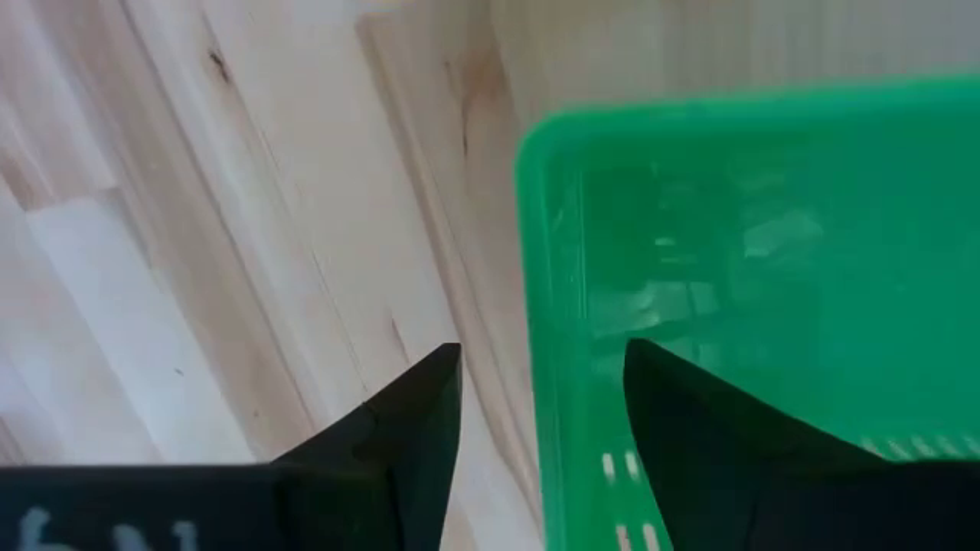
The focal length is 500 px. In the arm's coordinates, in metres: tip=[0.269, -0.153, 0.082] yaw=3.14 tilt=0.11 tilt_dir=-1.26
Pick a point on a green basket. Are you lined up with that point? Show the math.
Green basket: at (751, 227)
Spot straight below the gripper: (531, 270)
Offset right in the image ≈ 0.081 m
Offset up in the image ≈ 0.018 m
Image right, in the arm's axes = (cos(yaw), sin(yaw)) = (cos(3.14), sin(3.14)) = (-1.000, 0.002)
Image up, in the arm's axes = (-sin(yaw), cos(yaw)) = (-0.002, -1.000)
Move = offset right × image right + offset up × image up = 0.081 × (-1.000, 0.002) + 0.018 × (-0.002, -1.000) = (-0.081, -0.018) m
Goal = tip + move = (0.269, -0.153) + (-0.081, -0.018) = (0.188, -0.171) m
Distance to move = √((-0.081)² + (-0.018)²) = 0.083 m
Lined up (within 0.02 m)? 0.083 ≥ 0.02, so no
